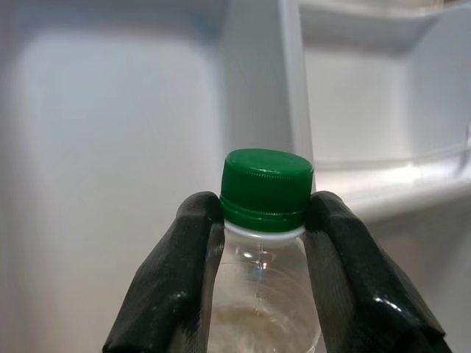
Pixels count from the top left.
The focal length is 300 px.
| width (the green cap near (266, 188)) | 3 cm. |
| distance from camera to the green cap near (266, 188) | 8 cm. |
